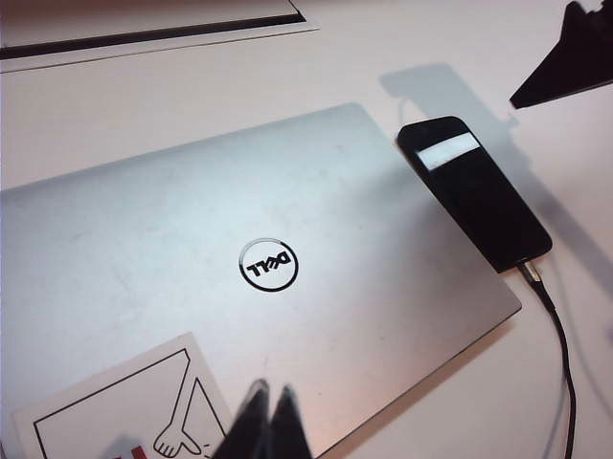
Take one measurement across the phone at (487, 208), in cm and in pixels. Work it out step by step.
Real span ~ 16.5 cm
Edge pixels: (420, 121), (527, 260)
Span in pixels = sqrt((527 - 420)**2 + (260 - 121)**2) = 175 px
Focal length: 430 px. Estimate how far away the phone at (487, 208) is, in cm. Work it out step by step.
Distance from the camera = focal length * real span / span in pixels = 430 * 16.5 / 175 = 40.5 cm
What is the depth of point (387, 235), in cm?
33.1
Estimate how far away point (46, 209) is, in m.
0.268
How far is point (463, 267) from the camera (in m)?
0.334
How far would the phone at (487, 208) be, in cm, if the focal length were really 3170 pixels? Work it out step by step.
Distance from the camera = focal length * real span / span in pixels = 3170 * 16.5 / 175 = 298.9 cm
